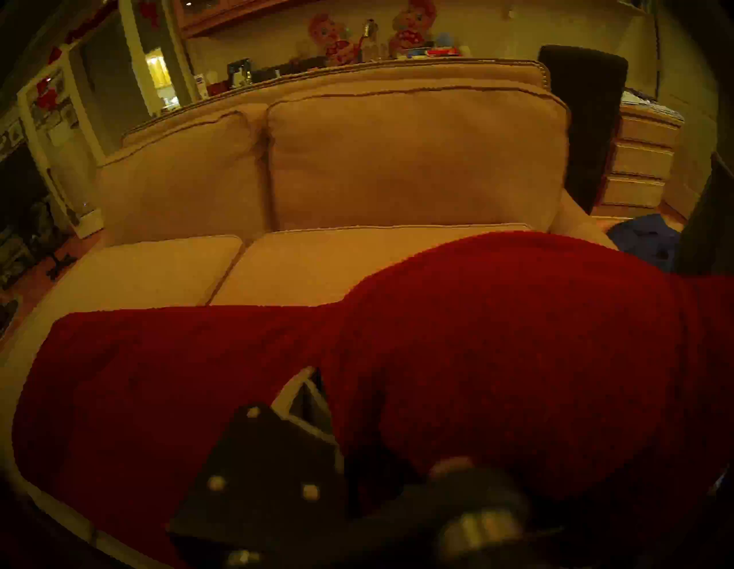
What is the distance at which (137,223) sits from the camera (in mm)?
684

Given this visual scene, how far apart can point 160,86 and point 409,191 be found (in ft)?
7.759

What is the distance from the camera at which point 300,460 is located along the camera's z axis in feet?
0.211

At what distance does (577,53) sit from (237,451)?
1.486 meters

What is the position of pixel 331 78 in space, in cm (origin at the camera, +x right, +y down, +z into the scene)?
(-7.7, -51.9, 66.0)

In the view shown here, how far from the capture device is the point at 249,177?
2.072ft

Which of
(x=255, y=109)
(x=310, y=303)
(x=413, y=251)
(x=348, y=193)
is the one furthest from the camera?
(x=255, y=109)

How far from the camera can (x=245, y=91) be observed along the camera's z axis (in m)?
0.732

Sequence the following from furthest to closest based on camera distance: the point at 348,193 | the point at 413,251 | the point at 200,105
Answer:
the point at 200,105 > the point at 348,193 > the point at 413,251

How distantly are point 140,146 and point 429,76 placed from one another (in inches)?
31.05

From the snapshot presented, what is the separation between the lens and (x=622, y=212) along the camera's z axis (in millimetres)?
1450

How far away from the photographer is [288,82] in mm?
701

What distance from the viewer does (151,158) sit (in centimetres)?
63.4

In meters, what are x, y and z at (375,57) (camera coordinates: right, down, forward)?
(0.093, -1.491, 1.680)

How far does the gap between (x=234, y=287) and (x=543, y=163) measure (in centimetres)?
61.7

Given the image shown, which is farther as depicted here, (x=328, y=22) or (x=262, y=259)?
(x=328, y=22)

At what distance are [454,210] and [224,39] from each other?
231.7cm

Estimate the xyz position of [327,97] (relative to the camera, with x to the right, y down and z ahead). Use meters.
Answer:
(-0.071, -0.388, 0.552)

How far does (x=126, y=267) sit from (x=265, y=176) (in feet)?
1.261

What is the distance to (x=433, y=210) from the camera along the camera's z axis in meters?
0.534

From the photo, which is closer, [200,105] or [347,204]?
[347,204]

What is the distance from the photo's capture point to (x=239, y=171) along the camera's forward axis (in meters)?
0.621

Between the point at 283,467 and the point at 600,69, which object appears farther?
the point at 600,69
